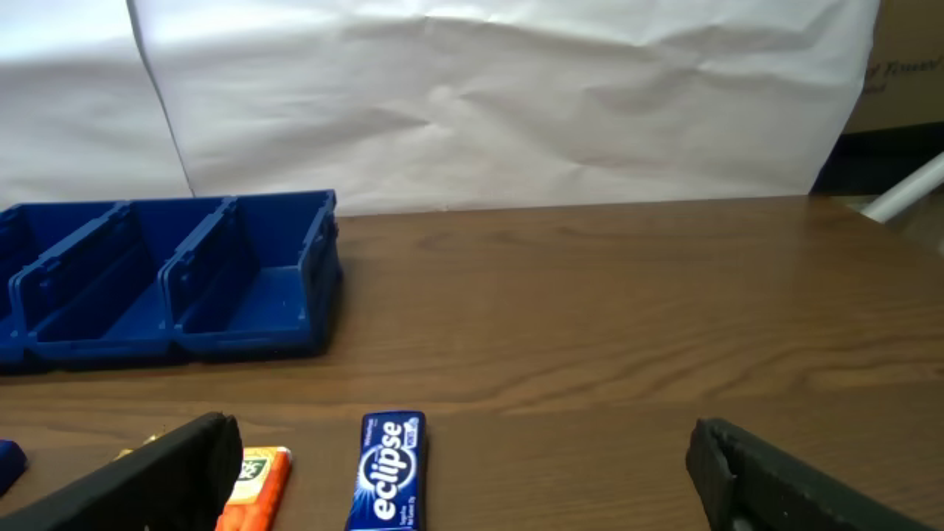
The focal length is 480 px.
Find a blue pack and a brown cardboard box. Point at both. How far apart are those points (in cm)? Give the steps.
Blue pack: pixel (388, 506), depth ≈ 24.1 cm
Brown cardboard box: pixel (903, 93), depth ≈ 67.9 cm
Difference in the image plane ≈ 75.1 cm
Depth difference = 67.9 - 24.1 = 43.8 cm
Distance = √(difference in the image plane² + depth difference²) = √(75.1² + 43.8²) = 86.9 cm
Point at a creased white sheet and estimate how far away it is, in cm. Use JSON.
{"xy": [86, 145], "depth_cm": 54.5}
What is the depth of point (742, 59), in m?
0.559
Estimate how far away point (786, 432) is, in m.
0.309
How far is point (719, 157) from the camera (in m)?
0.622
